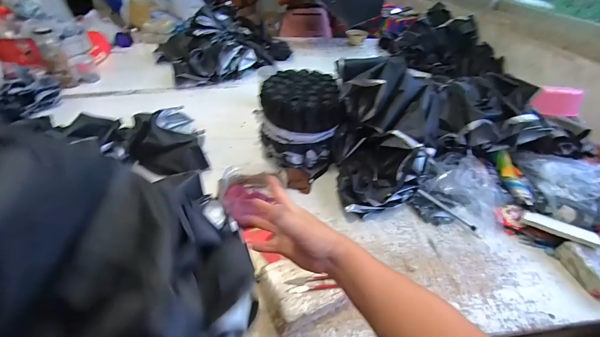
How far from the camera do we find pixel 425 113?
682 mm

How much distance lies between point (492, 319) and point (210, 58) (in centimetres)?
143.5

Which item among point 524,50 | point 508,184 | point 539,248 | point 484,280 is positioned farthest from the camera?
point 524,50

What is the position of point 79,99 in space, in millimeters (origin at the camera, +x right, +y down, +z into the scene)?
(-922, -288, 1176)

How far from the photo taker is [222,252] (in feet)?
1.02

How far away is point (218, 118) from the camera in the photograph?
43.77 inches

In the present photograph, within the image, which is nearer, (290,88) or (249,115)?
(290,88)

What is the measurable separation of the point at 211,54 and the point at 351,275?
4.497ft

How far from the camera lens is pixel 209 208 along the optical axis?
622mm

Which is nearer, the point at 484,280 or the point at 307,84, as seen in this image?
the point at 484,280

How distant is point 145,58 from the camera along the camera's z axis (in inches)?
62.08

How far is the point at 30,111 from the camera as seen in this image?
1.05m

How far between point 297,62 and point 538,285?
1.53 metres

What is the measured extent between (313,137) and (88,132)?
62.3 centimetres

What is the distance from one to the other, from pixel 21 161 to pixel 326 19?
2.43 meters

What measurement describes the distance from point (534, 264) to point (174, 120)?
1.06 m

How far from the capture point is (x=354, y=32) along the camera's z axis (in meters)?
2.03

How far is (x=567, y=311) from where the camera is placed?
23.05 inches

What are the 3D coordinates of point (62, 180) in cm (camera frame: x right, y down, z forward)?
(-17.3, 0.8, 20.5)

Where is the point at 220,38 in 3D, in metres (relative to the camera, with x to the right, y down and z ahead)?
(-0.420, -0.685, 1.487)

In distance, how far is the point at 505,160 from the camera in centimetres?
84.6

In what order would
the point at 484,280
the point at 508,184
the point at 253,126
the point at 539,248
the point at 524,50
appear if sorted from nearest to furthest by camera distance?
the point at 484,280 < the point at 539,248 < the point at 508,184 < the point at 253,126 < the point at 524,50

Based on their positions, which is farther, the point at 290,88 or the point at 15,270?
the point at 290,88
